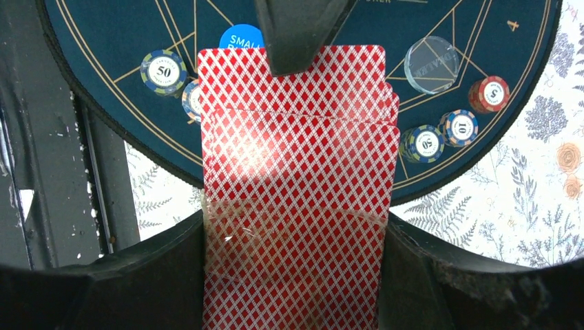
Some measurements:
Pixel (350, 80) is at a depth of 10 cm.
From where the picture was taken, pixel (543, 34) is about 36 cm away.
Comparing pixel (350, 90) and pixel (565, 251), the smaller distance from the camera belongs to pixel (350, 90).
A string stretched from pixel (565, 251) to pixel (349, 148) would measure 45 cm.
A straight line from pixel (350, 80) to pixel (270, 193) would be 5 cm long.
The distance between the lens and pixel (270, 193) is 10 cm.
